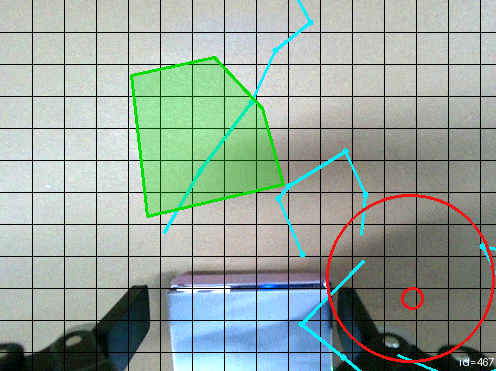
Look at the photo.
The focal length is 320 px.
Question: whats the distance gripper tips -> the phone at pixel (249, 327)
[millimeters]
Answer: 21

